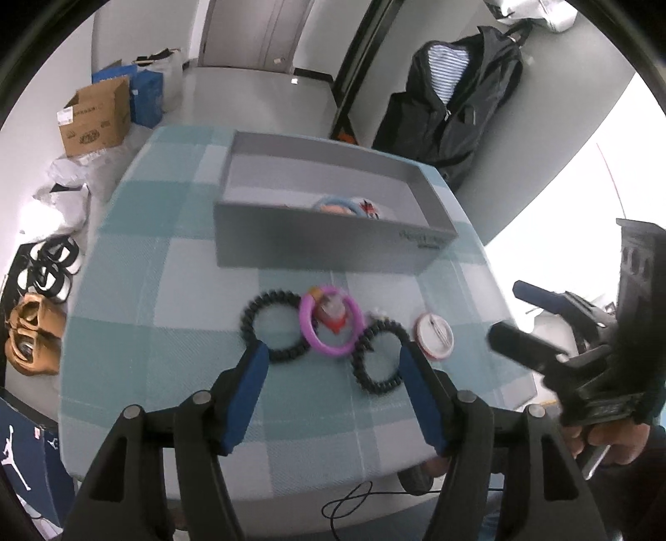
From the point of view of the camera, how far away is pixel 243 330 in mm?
152

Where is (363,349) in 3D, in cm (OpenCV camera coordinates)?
(1.9, 4.1, 15.8)

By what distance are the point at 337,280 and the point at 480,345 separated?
15.5cm

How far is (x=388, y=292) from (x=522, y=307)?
0.561m

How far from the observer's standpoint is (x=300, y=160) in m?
0.211

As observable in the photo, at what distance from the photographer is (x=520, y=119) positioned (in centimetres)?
30.7

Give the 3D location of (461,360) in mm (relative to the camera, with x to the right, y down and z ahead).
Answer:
(114, 68, 200)

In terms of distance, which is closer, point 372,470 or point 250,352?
point 250,352

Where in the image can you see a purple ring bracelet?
(330,328)

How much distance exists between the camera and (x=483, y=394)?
187mm

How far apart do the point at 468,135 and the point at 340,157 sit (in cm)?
32.8

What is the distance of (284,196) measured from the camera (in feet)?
0.757

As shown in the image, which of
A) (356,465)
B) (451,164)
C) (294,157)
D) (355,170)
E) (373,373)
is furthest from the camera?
(451,164)

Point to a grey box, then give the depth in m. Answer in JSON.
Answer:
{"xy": [325, 246], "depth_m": 0.176}

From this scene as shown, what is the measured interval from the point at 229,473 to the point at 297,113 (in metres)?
1.561

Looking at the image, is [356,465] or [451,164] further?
[451,164]

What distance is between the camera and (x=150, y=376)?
0.394 feet

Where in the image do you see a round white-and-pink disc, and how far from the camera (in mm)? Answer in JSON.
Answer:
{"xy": [435, 335], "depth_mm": 204}

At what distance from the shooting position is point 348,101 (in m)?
0.790

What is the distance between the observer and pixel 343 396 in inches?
6.14

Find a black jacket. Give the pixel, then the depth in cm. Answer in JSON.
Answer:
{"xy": [458, 96], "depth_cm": 32.7}
